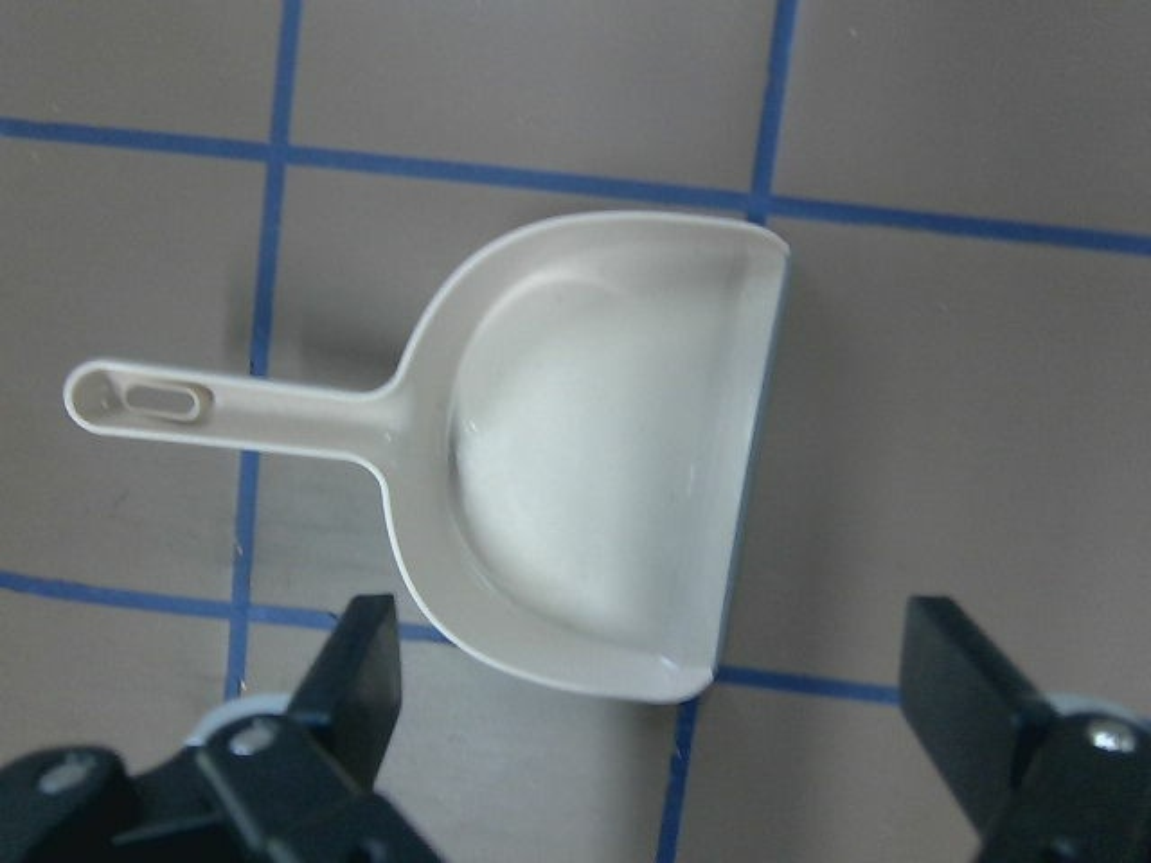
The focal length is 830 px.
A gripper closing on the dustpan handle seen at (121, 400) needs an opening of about 33 mm.
